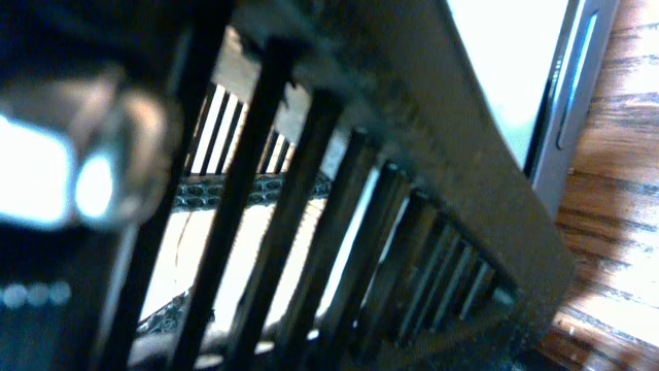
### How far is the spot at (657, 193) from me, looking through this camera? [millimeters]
64 millimeters

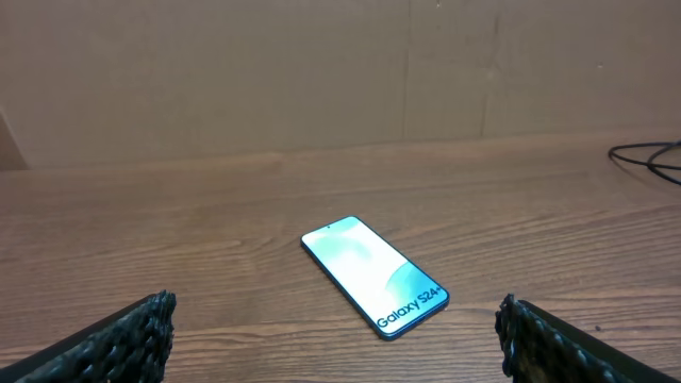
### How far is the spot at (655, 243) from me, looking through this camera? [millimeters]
360 millimeters

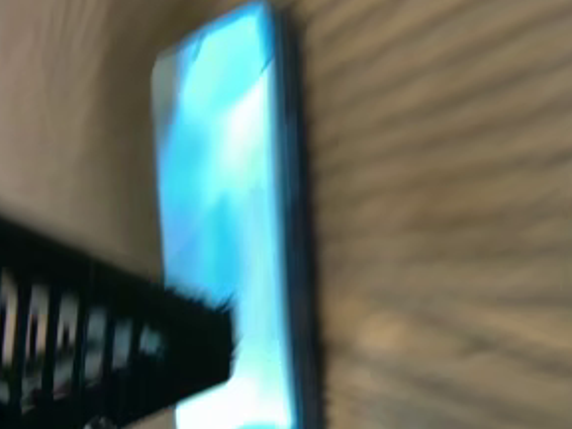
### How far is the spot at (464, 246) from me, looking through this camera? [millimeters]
111 millimeters

